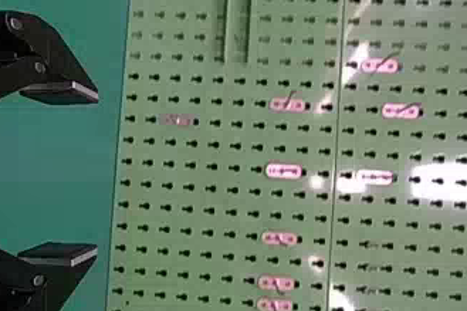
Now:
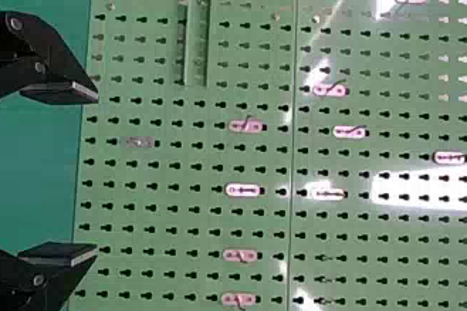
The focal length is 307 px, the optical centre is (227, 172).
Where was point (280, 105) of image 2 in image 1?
[325, 82]
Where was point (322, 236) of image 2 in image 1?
[368, 222]
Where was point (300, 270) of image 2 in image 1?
[342, 256]
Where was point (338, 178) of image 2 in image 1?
[386, 160]
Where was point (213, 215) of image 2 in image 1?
[252, 196]
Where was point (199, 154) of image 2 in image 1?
[238, 133]
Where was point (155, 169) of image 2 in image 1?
[193, 148]
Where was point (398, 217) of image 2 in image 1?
[453, 205]
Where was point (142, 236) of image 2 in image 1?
[180, 215]
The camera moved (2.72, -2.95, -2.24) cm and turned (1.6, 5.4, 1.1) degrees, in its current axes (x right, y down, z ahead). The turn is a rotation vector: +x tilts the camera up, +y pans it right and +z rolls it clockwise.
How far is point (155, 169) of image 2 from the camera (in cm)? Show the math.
In image 1: (193, 148)
Lens distortion: small
With the camera's turn undone = (193, 148) rotated by (-1.6, -5.4, -1.1) degrees = (163, 157)
Parallax in y = 157 - 169 = -12 px
Pixels from centre = 157 - 172 = -15 px
Depth = (focal length · move down - pixels from centre · move ahead) / parallax = (307 · (-2.95) - (-15) · (-2.24)) / (-12) = (-905.65 - 33.6) / (-12) = -939.25 / (-12) = 78.3 cm
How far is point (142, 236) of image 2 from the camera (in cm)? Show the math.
In image 1: (180, 215)
Lens distortion: small
With the camera's turn undone = (180, 215) rotated by (-1.6, -5.4, -1.1) degrees = (151, 226)
Parallax in y = 226 - 236 = -10 px
Pixels from centre = 226 - 172 = 54 px
Depth = (focal length · move down - pixels from centre · move ahead) / parallax = (307 · (-2.95) - 54 · (-2.24)) / (-10) = (-905.65 - (-120.96)) / (-10) = -784.69 / (-10) = 78.5 cm
